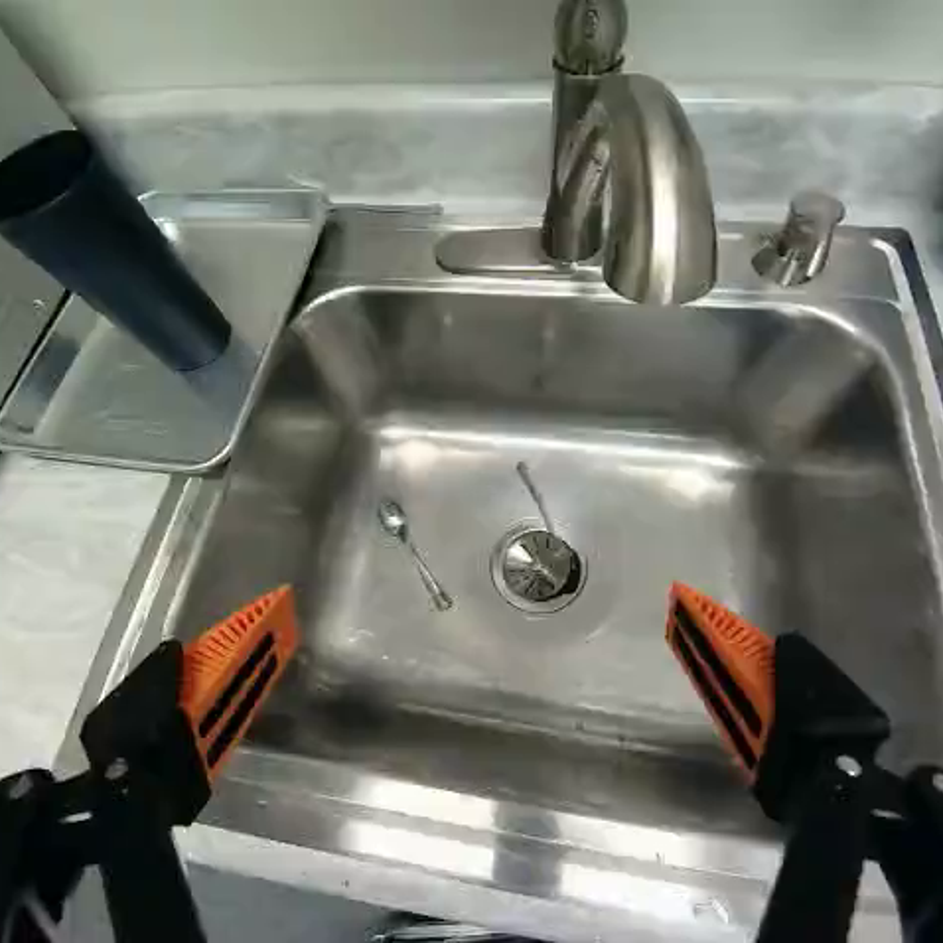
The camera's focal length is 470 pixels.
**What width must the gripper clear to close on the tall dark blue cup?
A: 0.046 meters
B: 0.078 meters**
B

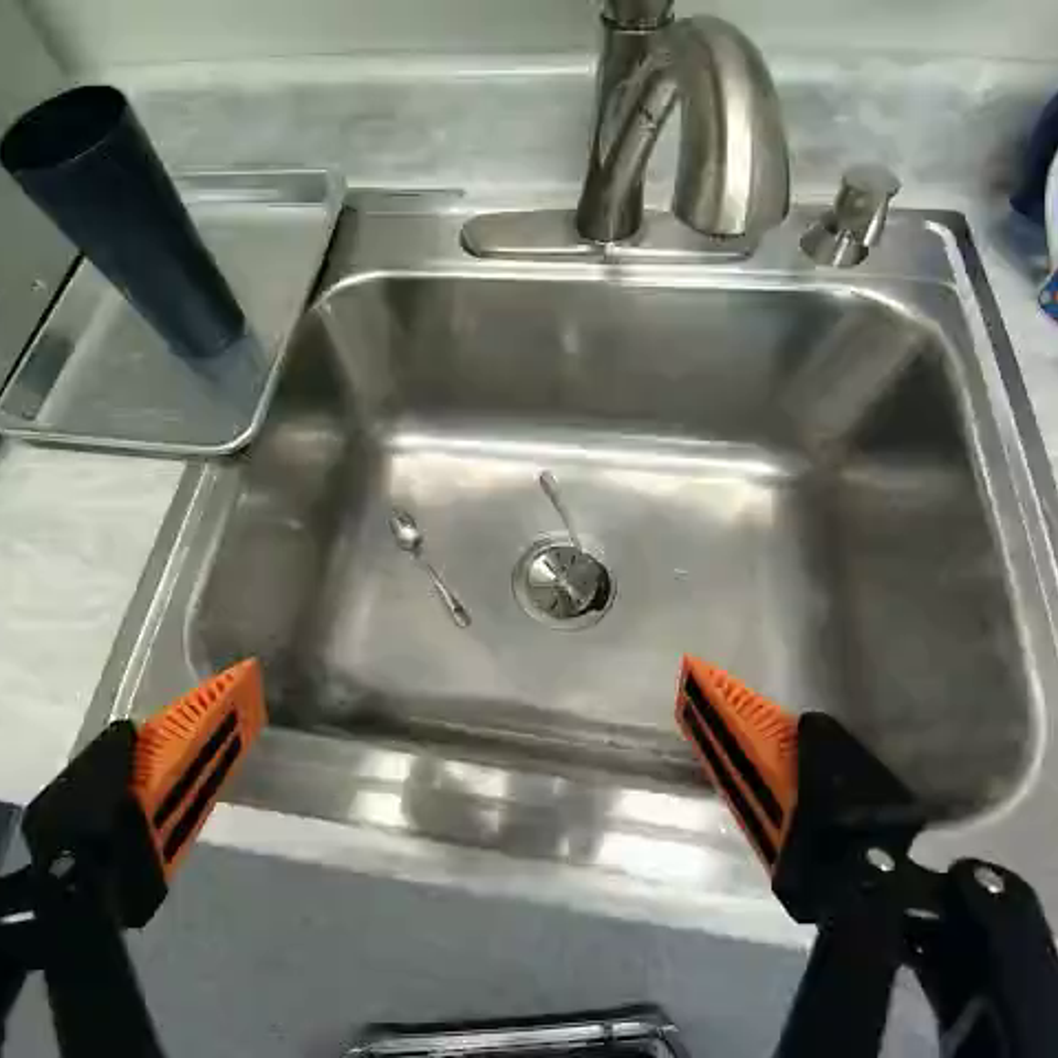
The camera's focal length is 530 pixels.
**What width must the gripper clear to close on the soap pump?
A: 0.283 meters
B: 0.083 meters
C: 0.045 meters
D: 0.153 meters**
C

